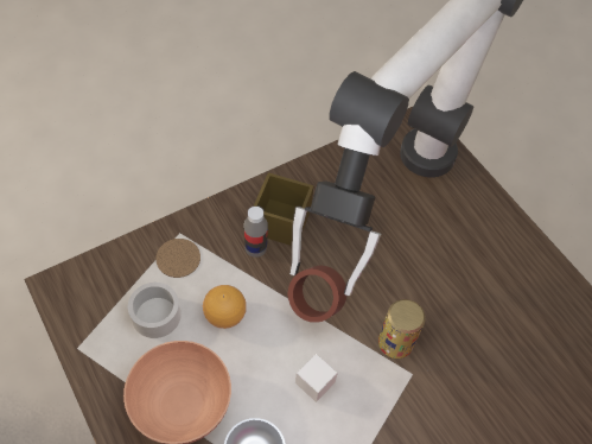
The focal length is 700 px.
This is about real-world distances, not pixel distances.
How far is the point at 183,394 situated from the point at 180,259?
0.924 ft

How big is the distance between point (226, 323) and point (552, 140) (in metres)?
1.628

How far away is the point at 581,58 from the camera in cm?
268.3

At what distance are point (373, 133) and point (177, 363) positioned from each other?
0.536 m

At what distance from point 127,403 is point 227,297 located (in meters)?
0.254

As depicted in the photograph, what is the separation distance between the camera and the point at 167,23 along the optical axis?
8.846 feet

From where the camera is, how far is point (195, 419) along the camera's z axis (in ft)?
3.989

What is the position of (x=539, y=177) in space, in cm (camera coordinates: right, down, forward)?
(81.5, -14.9, 236.1)

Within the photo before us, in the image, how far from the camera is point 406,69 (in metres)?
1.177

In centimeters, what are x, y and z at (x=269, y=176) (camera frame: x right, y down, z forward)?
(-5.3, -9.3, 141.7)

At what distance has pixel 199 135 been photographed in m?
2.396

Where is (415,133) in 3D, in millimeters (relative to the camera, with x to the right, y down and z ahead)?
(266, -197, 1562)

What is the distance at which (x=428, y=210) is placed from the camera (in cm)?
149.2

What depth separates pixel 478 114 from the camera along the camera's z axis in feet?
8.218

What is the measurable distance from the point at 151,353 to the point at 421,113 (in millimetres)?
714

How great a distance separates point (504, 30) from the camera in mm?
2753

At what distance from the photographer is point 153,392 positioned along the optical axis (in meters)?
1.232

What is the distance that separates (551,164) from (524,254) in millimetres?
1064
